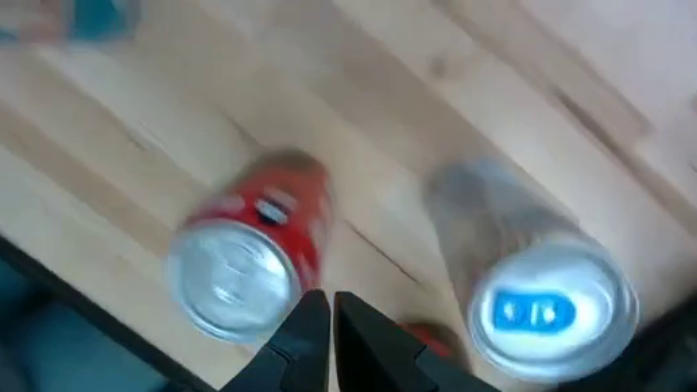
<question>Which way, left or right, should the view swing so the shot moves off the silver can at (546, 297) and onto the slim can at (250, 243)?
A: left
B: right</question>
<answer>A</answer>
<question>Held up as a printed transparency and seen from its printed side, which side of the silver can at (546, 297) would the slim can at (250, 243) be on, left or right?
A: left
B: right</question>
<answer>A</answer>
